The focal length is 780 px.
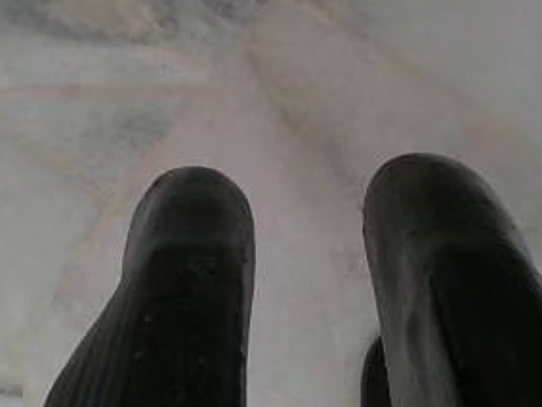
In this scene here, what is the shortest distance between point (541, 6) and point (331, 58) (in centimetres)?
19.1

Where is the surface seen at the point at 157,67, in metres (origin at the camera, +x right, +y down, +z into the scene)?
(-0.105, -0.123, 0.706)

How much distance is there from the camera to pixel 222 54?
70.3cm

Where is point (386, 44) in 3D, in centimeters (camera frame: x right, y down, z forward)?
(10.1, -14.1, 69.4)

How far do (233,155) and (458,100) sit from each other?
7.97 inches

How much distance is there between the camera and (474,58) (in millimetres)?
687

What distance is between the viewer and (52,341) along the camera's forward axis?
0.682 m

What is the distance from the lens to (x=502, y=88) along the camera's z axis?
2.238ft

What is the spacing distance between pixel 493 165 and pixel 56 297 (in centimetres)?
39.5

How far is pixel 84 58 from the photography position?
71.3 centimetres

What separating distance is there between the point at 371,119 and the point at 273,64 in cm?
10.0

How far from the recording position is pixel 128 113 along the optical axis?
0.702m

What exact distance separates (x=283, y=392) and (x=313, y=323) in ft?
0.203

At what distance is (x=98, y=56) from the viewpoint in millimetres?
712

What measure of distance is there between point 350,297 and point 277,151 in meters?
0.139

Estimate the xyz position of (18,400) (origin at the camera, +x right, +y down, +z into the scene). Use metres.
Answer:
(-0.219, 0.169, 0.679)

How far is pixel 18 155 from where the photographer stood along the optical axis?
706 mm

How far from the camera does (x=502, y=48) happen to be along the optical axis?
27.05 inches
